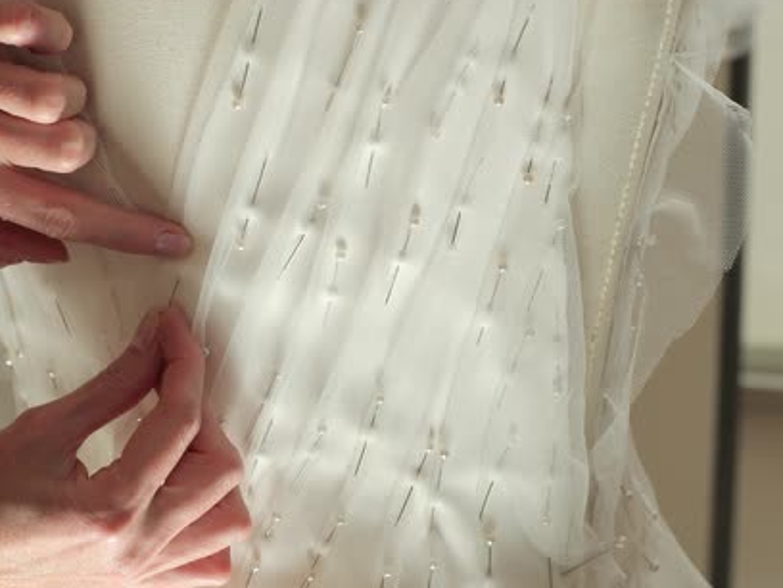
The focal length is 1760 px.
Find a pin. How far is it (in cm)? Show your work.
Location: (350, 50)
Endpoints: (327, 110), (363, 6)
Size in the image = √((363 − 327)² + (110 − 6)²) = 110 px
Real size ≈ 3.7 cm
Distance = focal length × real size / size in the image = 1760 × 3.7 / 110 = 59.2 cm
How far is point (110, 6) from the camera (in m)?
0.599
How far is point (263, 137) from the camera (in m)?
0.604
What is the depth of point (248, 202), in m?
0.612
